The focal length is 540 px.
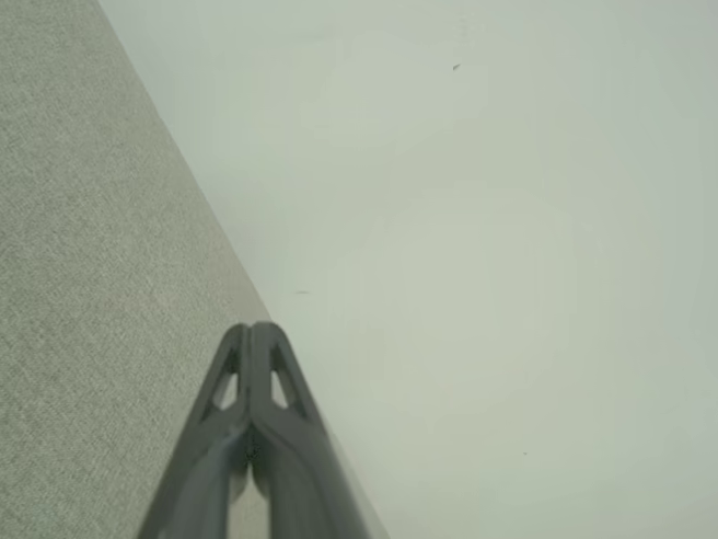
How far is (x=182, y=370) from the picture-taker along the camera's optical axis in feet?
1.01

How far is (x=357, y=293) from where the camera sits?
687 millimetres

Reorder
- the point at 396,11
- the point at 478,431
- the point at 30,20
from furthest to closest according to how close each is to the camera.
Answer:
the point at 478,431 > the point at 396,11 > the point at 30,20

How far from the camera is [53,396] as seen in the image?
0.637ft

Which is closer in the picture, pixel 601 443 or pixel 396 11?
pixel 396 11

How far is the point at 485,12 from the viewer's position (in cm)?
57.7

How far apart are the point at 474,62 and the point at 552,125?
0.11 meters

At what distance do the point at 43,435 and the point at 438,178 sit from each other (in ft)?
1.73

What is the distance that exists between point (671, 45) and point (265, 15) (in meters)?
0.41

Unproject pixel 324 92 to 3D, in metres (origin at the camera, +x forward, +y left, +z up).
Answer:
(0.583, 0.038, 0.187)

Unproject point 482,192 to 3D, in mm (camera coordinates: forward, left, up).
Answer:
(652, -136, 86)

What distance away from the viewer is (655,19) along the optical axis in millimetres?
604

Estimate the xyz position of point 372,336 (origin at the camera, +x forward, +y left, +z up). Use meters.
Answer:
(0.715, -0.018, -0.089)

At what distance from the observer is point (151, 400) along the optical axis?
26.2cm

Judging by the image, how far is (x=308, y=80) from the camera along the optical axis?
57.5cm

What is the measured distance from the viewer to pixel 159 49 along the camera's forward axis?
0.54 metres

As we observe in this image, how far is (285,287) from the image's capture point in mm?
670

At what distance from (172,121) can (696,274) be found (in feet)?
2.14

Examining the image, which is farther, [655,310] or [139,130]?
[655,310]

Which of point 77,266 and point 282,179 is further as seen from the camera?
point 282,179

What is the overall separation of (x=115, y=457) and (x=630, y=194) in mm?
641

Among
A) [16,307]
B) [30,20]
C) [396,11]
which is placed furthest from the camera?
[396,11]

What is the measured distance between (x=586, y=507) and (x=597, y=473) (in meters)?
0.08
